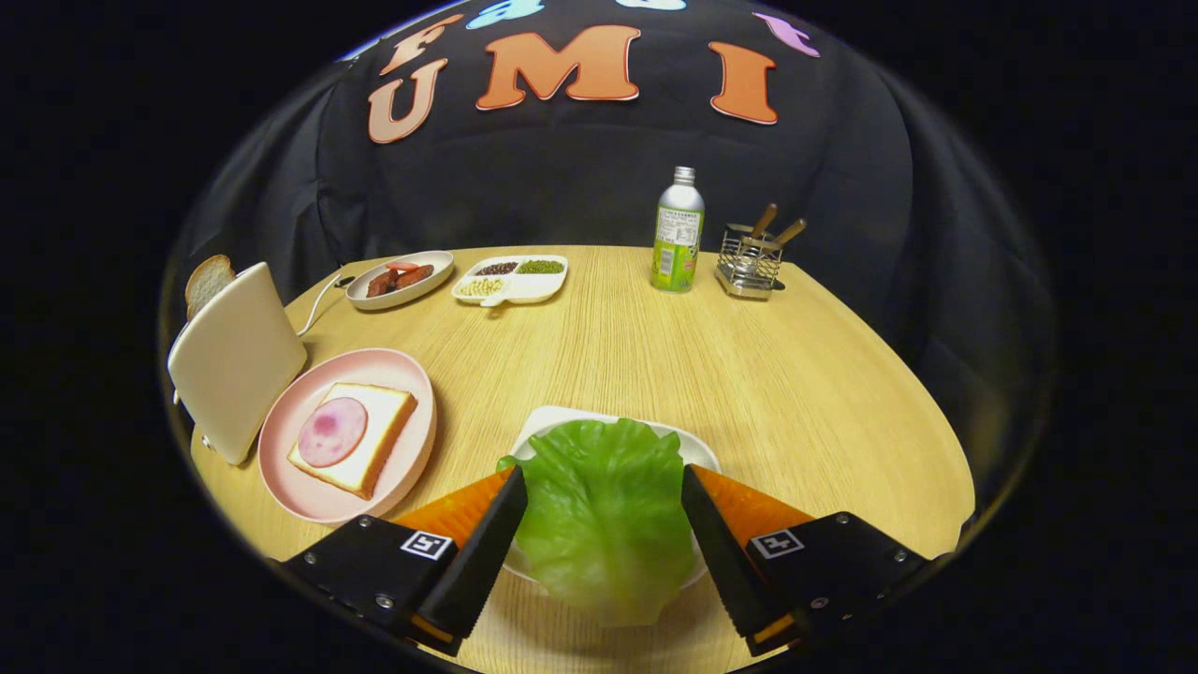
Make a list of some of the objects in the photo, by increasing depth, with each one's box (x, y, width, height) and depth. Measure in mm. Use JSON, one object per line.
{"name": "white divided plate", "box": [504, 406, 218, 183], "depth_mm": 192}
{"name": "bread slice", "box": [287, 382, 130, 118], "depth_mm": 198}
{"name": "green bottle", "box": [650, 167, 55, 126], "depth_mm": 348}
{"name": "metal wire basket", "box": [715, 224, 67, 76], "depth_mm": 410}
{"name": "white divided plate", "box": [452, 255, 117, 49], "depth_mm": 413}
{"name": "white plate", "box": [345, 251, 109, 59], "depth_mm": 497}

